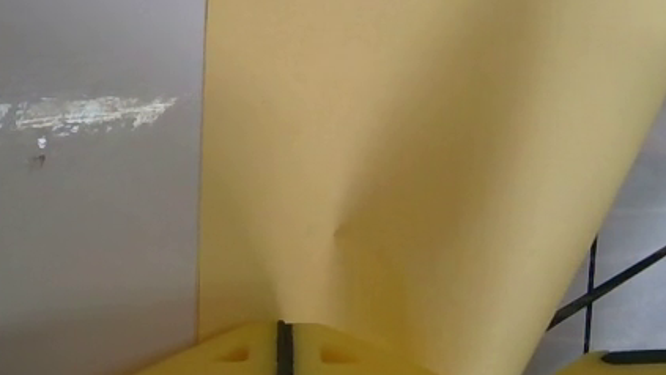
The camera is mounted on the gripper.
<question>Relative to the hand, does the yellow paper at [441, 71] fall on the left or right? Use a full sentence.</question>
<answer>In this image, the yellow paper sits on the gripper's right.</answer>
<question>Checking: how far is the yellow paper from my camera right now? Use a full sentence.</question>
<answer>The yellow paper has a depth from the camera of 10.8 centimeters.</answer>
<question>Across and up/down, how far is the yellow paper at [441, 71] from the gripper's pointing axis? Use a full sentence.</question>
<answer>The in-plane displacement from the gripper axis to the yellow paper at [441, 71] amounts to 2.7 centimeters to the right and 3.3 centimeters up.</answer>
